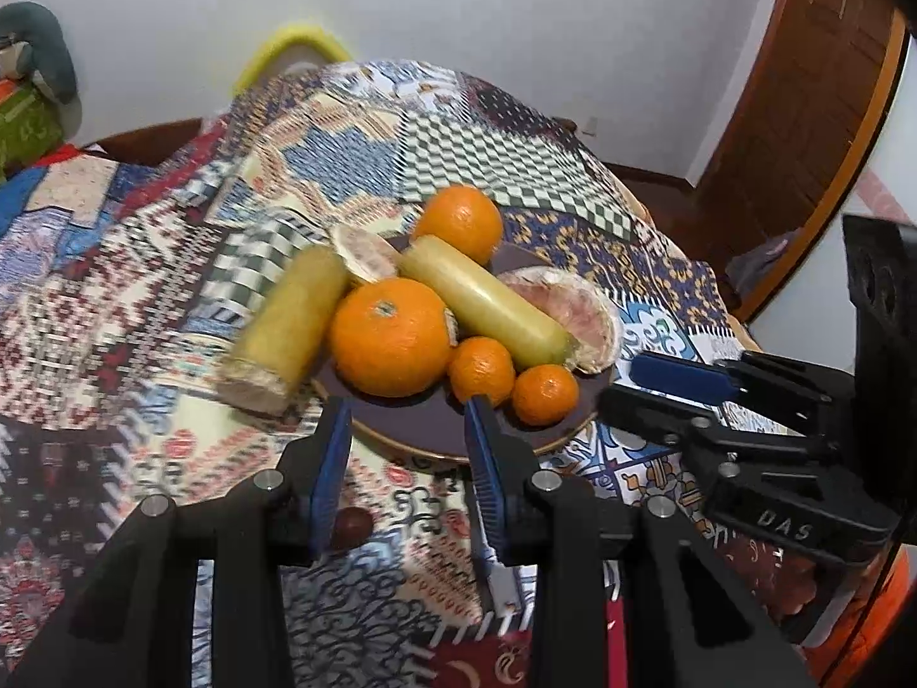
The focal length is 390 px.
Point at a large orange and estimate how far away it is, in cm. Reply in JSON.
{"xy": [390, 337], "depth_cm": 17.9}
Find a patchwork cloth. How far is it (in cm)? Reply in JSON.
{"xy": [98, 390], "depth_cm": 16.2}
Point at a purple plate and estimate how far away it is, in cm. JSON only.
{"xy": [422, 424], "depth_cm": 18.6}
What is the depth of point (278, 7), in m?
0.927
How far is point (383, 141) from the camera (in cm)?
41.9
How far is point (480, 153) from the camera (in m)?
0.444
